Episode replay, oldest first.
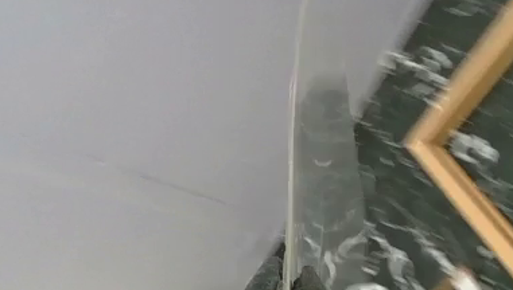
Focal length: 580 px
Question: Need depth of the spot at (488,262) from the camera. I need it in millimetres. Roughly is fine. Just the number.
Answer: 465

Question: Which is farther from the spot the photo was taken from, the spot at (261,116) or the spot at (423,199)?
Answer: spot at (261,116)

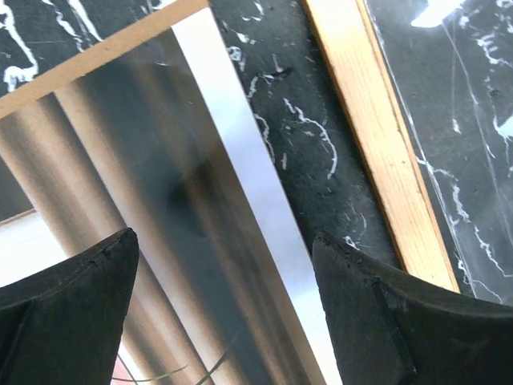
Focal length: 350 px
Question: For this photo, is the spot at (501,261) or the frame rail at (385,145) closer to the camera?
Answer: frame rail at (385,145)

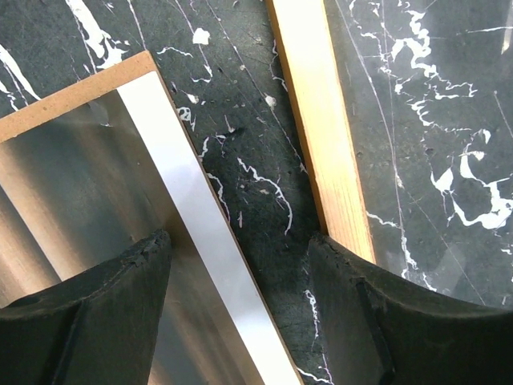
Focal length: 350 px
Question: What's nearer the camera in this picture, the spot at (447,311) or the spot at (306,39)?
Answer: spot at (447,311)

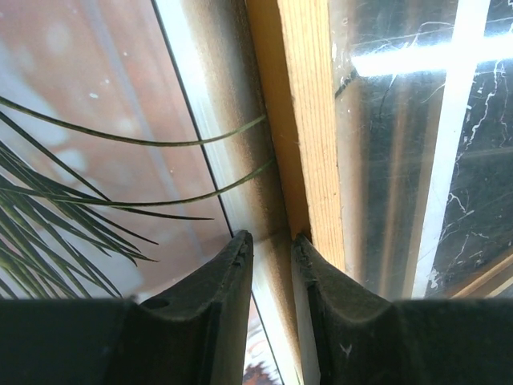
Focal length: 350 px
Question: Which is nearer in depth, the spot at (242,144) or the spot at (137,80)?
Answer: spot at (137,80)

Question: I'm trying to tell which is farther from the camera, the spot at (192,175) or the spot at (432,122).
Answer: spot at (432,122)

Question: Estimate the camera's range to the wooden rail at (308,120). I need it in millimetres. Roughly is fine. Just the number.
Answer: 112

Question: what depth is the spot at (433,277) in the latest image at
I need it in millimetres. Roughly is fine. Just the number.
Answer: 265

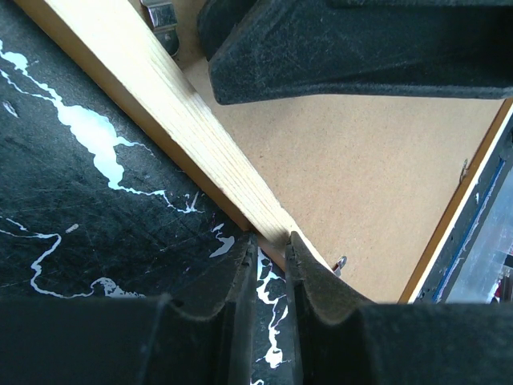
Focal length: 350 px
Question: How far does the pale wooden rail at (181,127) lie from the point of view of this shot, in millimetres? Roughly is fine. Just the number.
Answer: 100

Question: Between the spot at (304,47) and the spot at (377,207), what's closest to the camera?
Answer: spot at (304,47)

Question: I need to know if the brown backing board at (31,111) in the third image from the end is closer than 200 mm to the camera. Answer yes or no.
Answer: yes

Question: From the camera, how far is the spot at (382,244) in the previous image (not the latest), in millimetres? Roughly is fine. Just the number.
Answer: 201

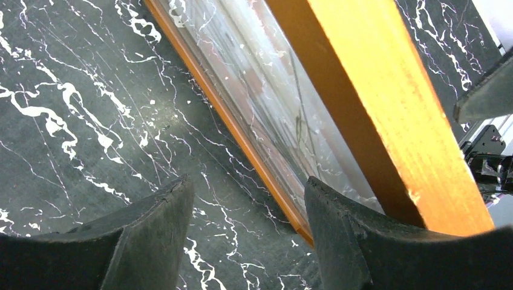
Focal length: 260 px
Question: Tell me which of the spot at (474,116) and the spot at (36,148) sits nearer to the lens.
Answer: spot at (474,116)

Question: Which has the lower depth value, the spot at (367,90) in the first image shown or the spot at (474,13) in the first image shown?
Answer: spot at (474,13) in the first image shown

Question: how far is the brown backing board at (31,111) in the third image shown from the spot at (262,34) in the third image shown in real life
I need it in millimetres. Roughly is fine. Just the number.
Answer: 97

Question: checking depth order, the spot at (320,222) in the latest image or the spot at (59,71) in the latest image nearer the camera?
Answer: spot at (320,222) in the latest image

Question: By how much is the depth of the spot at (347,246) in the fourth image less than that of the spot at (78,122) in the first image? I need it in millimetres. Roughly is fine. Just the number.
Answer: 407

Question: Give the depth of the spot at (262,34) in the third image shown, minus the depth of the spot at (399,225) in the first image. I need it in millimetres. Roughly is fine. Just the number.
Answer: -431

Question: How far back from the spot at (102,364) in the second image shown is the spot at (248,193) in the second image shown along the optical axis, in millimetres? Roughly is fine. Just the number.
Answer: 55

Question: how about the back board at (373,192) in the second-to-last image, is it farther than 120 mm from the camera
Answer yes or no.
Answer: yes

